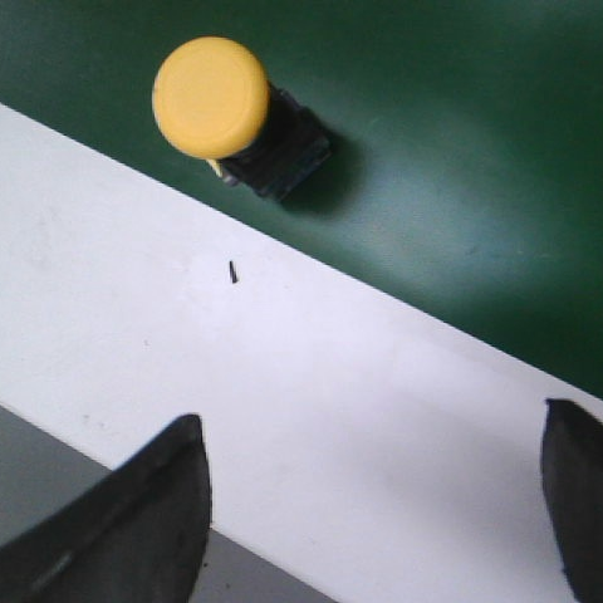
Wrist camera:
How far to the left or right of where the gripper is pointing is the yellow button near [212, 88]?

left 0.051 meters

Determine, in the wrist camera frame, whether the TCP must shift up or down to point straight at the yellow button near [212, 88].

up

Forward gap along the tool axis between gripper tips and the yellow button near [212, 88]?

~0.098 meters

